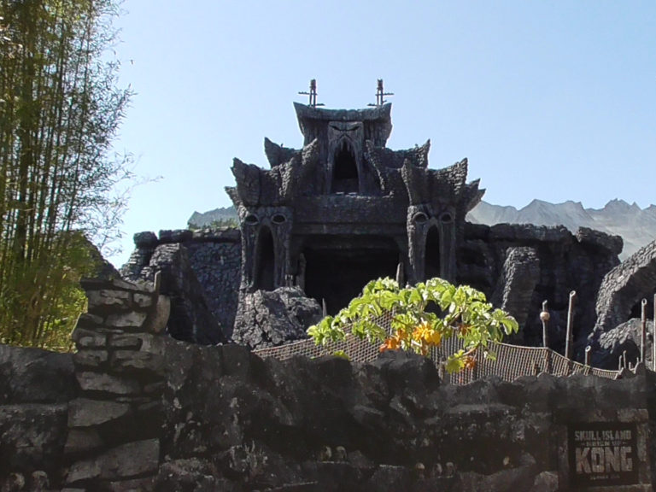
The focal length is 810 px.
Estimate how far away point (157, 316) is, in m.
4.078
